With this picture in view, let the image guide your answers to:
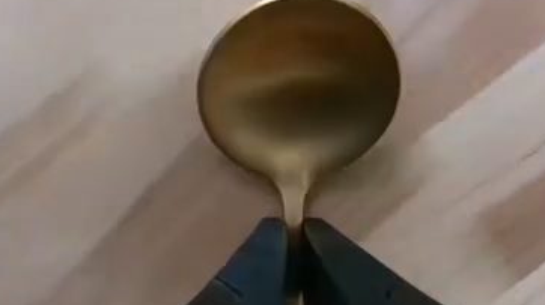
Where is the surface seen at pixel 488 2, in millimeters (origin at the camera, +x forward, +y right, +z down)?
(109, 48, -33)

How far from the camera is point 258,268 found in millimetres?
77

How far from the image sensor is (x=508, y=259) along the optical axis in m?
0.116

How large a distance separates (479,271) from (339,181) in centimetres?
4.0

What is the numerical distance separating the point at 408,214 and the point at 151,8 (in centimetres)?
7.2

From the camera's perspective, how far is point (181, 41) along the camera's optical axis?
101 millimetres

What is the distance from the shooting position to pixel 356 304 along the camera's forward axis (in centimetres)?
6.7

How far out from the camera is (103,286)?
10.4cm

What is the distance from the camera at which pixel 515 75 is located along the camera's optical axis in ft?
0.366

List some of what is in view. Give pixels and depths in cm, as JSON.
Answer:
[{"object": "gold spoon", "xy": [298, 84], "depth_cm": 10.1}]

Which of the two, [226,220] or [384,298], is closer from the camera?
[384,298]

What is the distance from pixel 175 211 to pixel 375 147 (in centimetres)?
4.6

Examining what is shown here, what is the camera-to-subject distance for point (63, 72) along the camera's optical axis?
0.099 m

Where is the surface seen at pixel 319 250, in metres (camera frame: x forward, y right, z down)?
(0.086, 0.008, 0.017)

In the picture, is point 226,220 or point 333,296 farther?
point 226,220

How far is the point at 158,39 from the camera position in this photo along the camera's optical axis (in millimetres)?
101

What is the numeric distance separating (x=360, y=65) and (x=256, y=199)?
36mm
